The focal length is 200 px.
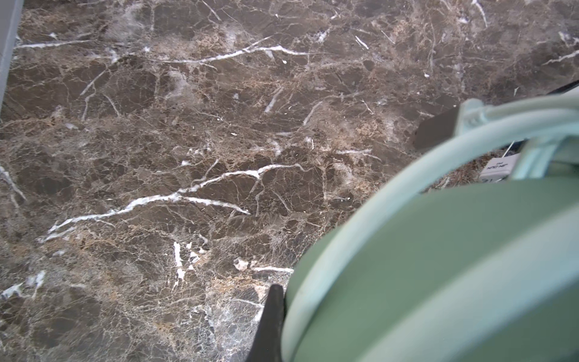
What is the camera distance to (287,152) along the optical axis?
264 mm

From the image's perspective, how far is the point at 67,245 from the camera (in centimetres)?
23.1

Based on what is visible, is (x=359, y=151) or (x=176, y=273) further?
(x=359, y=151)

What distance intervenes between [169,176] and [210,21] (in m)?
0.215

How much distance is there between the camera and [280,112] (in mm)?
272

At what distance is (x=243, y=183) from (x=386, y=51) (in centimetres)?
27.4

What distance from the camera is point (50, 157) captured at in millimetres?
247

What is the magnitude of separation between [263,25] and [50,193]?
0.338 meters

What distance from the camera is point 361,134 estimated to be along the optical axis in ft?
0.897

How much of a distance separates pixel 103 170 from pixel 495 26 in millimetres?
596

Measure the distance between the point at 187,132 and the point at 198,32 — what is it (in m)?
0.141

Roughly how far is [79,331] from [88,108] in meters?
0.244

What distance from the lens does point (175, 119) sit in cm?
26.3

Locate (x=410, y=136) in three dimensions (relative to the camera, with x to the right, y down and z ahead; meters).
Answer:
(0.168, -0.057, 0.277)

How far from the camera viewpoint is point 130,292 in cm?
22.6

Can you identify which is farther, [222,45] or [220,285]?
[222,45]

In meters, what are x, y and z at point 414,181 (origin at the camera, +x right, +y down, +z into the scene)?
(0.034, 0.000, 0.054)

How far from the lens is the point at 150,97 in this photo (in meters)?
0.266

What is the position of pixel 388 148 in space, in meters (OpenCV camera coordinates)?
(0.136, -0.041, 0.272)

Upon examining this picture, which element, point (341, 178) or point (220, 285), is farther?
point (341, 178)

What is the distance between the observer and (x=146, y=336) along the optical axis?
22.0 centimetres
